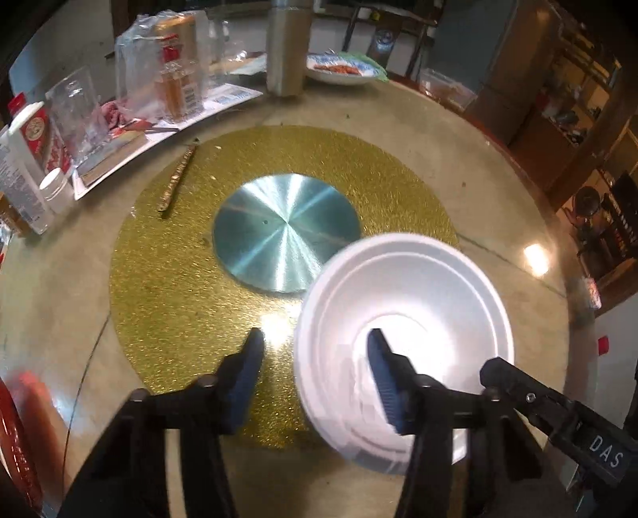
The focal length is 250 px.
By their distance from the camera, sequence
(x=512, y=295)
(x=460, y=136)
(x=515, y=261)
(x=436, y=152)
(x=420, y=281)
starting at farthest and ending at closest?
(x=460, y=136) → (x=436, y=152) → (x=515, y=261) → (x=512, y=295) → (x=420, y=281)

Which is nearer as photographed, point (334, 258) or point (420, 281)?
point (334, 258)

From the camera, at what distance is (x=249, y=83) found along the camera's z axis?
1.097 ft

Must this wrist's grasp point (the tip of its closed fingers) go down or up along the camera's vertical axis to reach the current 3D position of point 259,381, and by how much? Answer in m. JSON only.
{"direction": "down", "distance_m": 0.037}

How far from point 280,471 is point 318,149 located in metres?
0.303

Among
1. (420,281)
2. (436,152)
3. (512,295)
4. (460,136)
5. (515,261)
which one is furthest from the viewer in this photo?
(460,136)

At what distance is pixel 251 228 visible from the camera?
0.187 meters

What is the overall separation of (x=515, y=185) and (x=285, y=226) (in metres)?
0.451

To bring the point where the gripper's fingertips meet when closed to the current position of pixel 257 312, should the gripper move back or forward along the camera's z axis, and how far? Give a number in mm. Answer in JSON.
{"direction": "forward", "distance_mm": 33}

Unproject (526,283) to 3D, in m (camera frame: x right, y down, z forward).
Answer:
(0.270, 0.018, 0.231)

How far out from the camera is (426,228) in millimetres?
217

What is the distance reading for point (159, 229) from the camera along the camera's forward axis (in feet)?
0.603

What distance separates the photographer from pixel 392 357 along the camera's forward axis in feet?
0.311

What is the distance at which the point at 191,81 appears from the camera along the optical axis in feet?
0.722

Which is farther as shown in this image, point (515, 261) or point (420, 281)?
point (515, 261)

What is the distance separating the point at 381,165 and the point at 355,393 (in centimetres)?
22.9

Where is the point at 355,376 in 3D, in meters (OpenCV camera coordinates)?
(0.024, 0.065, 0.138)

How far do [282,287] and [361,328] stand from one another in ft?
0.201

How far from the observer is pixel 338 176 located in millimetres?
232

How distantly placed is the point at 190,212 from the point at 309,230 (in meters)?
0.108

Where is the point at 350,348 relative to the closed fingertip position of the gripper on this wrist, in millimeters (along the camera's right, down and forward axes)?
(21, 14, 15)

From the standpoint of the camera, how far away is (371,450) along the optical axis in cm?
8.2

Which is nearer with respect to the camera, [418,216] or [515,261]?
[418,216]

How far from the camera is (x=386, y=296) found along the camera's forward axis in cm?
15.4

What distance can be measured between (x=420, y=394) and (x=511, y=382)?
0.068m

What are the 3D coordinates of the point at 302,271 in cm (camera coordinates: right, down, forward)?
(-1.0, 0.1, 17.7)

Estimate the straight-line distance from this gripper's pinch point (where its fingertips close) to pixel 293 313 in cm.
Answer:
3.9
